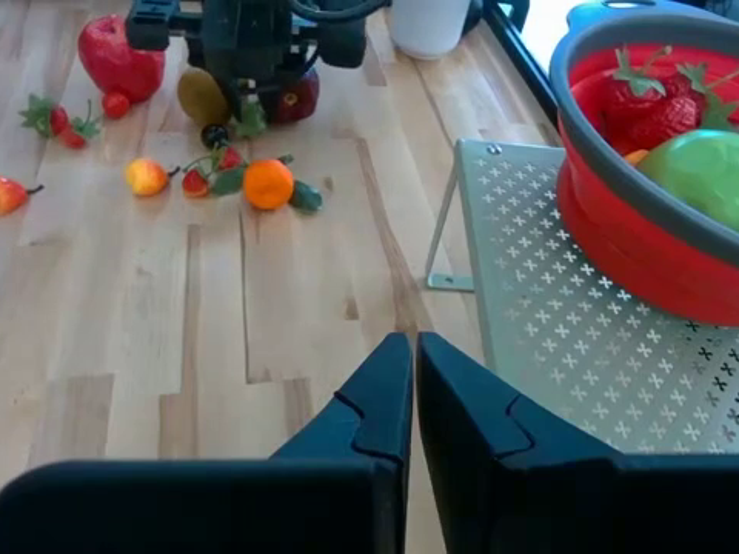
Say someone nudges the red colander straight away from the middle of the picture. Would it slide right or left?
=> right
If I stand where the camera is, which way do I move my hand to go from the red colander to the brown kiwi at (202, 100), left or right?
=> left
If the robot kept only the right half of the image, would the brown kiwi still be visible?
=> no
